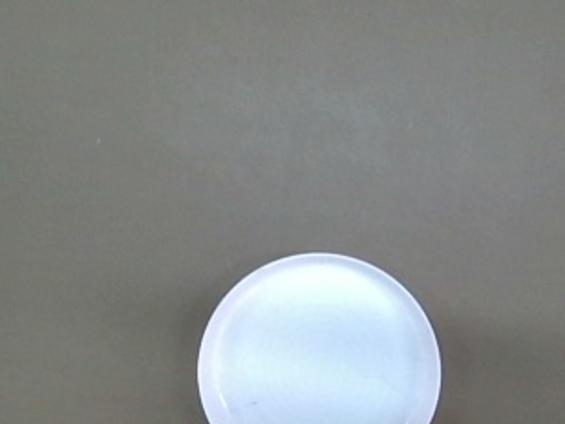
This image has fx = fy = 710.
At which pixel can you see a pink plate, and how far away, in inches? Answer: <317, 371>, 21.3 inches
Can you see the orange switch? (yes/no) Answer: No
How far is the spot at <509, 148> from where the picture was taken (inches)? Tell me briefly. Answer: Measured from the camera, the spot at <509, 148> is 21.1 inches away.
